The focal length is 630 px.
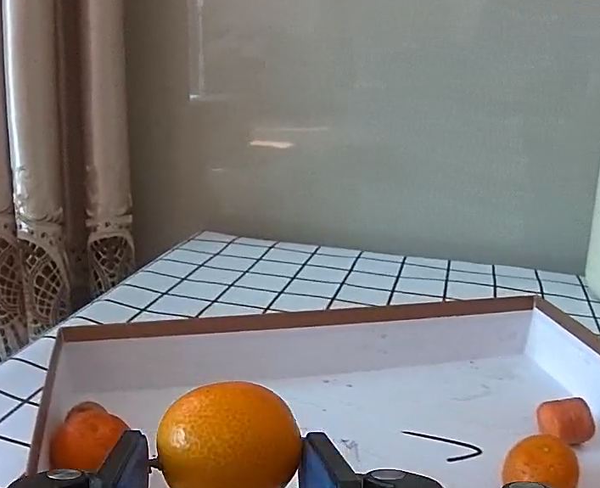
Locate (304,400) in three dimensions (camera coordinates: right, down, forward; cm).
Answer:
(0.3, 9.5, 38.1)

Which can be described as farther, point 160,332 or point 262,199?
point 262,199

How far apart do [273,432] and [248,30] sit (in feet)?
2.067

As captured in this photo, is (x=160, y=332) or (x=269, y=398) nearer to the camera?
(x=269, y=398)

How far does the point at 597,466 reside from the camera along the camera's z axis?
0.318 m

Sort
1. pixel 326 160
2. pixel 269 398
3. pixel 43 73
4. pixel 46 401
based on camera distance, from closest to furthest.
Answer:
pixel 269 398
pixel 46 401
pixel 43 73
pixel 326 160

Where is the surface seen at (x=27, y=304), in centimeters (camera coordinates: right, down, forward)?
(-30.9, 6.6, 67.6)

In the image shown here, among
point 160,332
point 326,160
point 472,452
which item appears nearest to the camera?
point 472,452

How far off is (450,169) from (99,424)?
50.1 centimetres

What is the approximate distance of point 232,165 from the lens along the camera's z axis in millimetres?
740

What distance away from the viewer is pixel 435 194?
0.687 metres

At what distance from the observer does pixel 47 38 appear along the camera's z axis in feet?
2.043

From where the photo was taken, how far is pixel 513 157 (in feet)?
2.146

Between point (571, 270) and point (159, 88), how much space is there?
0.522 metres

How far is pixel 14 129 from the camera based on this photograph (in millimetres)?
629

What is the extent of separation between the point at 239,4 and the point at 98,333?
1.528 feet

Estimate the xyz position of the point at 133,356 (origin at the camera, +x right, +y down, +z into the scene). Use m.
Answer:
(-0.101, 0.068, 0.375)

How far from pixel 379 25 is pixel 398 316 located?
0.373m

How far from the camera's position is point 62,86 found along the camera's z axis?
65.7 centimetres

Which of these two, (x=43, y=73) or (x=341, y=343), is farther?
(x=43, y=73)

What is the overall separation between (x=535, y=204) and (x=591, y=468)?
1.284 feet

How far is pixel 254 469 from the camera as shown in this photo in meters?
0.135

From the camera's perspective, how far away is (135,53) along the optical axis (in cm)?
73.7
